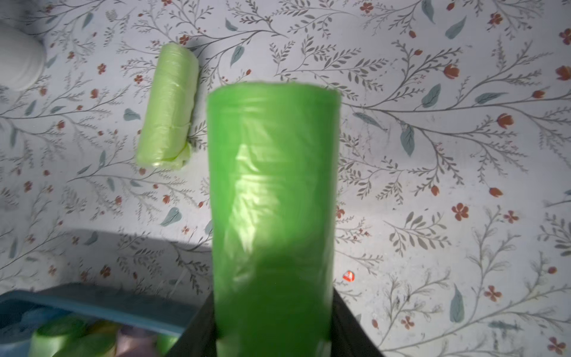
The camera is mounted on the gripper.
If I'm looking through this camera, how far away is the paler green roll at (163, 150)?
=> Around 23.4 cm
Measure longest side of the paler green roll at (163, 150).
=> Around 14.0 cm
